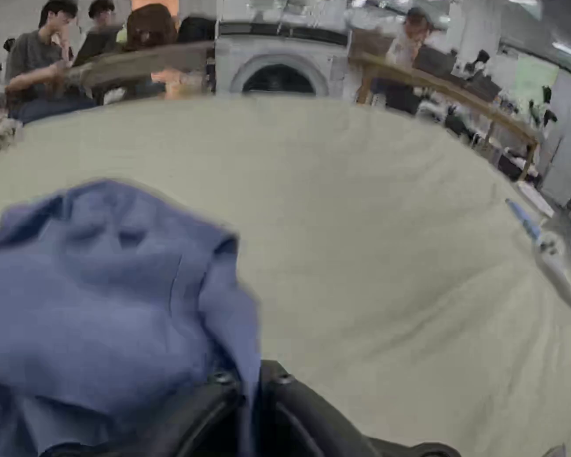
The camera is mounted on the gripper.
### Next: the point at [265, 161] or the point at [162, 182], which is closer to the camera? Reply in plain English.
When the point at [265, 161] and the point at [162, 182] are compared by distance to the camera, the closer is the point at [162, 182].

### Distance between the point at [213, 124] and the point at [420, 281] please
Roughly is fine. Reply in plain English.
distance from the point at [213, 124] to the point at [420, 281] is roughly 42 cm

### Check which of the point at [213, 124] and the point at [420, 281] is farther from the camera. Reply in plain English.
Of the pair the point at [213, 124] and the point at [420, 281], the one farther out is the point at [213, 124].

### camera to the point at [288, 138] longer than camera to the point at [141, 287]?
Yes.

